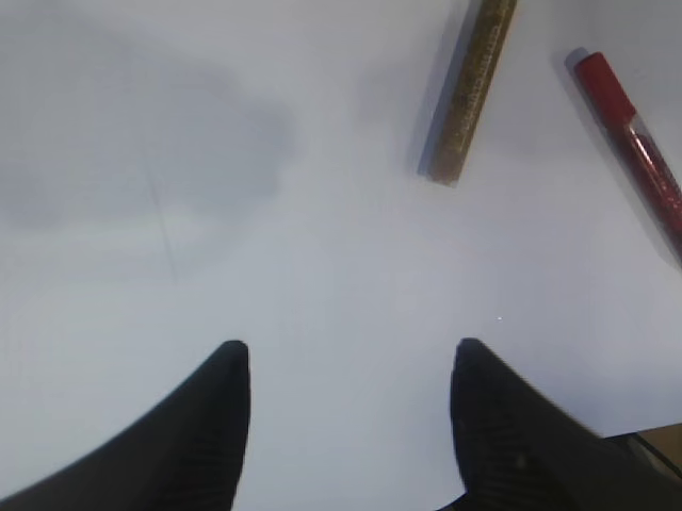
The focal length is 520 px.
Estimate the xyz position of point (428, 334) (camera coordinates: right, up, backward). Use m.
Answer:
(0.042, -0.046, -0.251)

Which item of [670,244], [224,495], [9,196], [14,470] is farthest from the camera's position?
[670,244]

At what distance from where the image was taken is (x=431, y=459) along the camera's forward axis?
0.264 meters

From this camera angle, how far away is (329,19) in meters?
0.219

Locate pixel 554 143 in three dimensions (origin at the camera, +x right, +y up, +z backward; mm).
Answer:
(98, 44, -242)

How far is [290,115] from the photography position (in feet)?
0.736

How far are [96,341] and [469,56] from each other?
202 millimetres

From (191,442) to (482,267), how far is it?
191 millimetres

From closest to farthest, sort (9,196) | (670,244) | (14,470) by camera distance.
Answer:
1. (9,196)
2. (14,470)
3. (670,244)

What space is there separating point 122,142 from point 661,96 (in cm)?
24.1

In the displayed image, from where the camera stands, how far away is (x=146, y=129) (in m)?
0.218

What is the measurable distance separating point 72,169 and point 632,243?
0.256 metres

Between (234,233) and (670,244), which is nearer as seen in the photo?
(234,233)

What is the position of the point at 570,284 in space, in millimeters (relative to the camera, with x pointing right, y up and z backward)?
(111, -23, -256)

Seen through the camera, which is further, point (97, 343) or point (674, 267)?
point (674, 267)

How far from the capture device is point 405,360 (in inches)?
9.94

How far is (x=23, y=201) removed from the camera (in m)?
0.217

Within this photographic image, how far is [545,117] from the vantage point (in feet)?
0.783

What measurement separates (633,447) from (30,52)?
340mm

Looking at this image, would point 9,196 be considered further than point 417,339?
No

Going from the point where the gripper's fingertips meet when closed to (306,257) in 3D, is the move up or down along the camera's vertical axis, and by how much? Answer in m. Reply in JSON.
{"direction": "up", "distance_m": 0.023}

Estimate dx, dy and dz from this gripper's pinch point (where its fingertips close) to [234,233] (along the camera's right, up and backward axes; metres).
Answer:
(-0.049, 0.034, -0.110)

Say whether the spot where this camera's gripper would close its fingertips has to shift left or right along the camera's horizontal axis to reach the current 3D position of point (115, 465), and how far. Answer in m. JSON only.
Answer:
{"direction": "left", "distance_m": 0.033}

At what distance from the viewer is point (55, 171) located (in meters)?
0.217

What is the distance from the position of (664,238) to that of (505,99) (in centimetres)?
10.7

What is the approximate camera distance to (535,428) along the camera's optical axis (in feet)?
0.268

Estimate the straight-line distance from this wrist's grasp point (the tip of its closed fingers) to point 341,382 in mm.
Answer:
135
